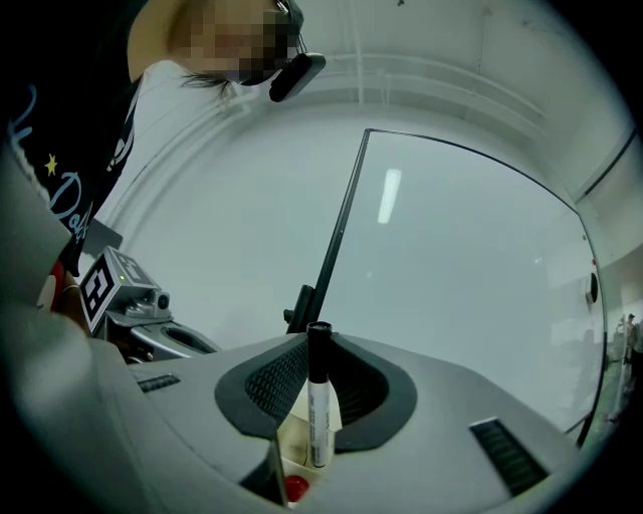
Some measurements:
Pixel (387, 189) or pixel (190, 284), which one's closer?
pixel (387, 189)
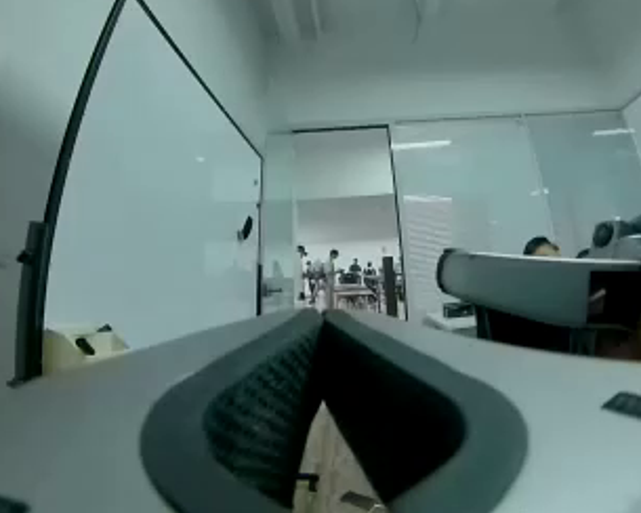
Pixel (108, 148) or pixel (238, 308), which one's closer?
pixel (108, 148)
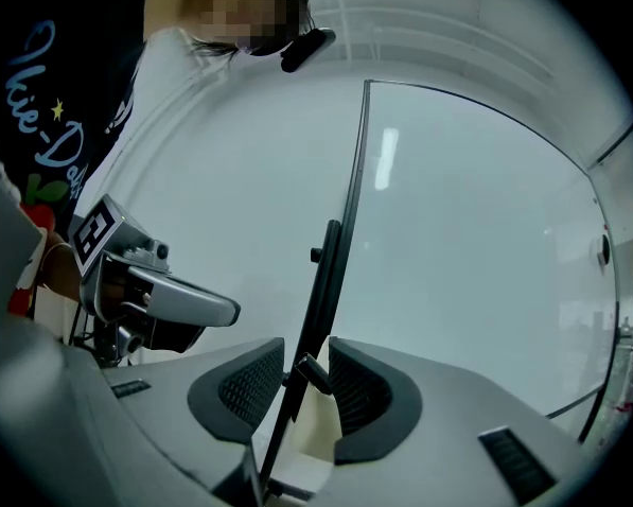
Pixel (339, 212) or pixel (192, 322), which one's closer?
pixel (192, 322)
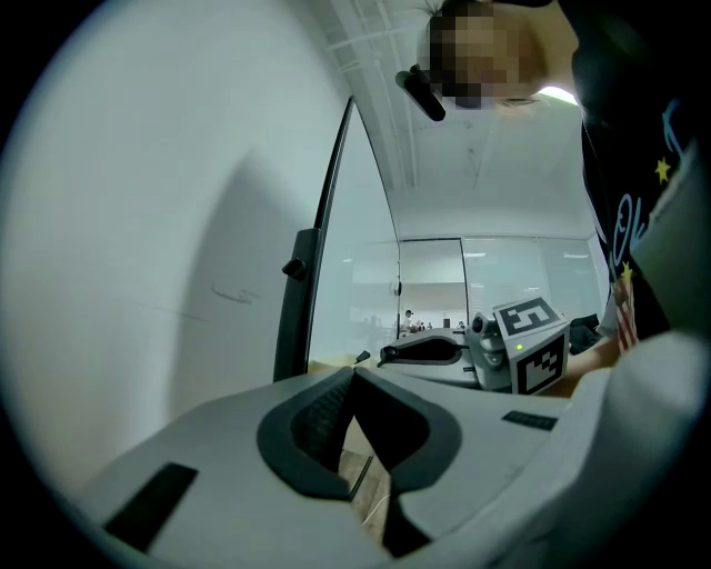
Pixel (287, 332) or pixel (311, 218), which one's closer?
pixel (287, 332)
